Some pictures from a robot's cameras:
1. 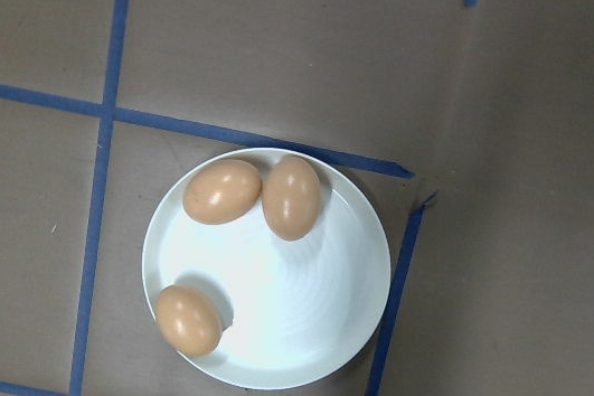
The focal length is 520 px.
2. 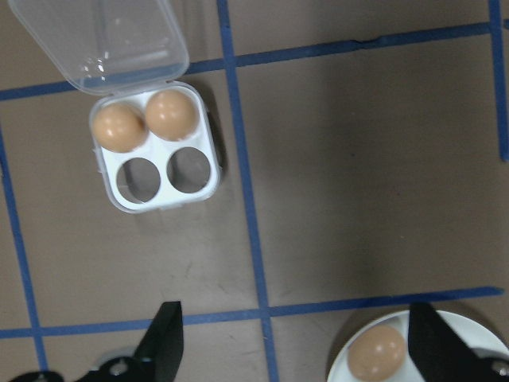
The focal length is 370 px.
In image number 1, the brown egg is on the left.
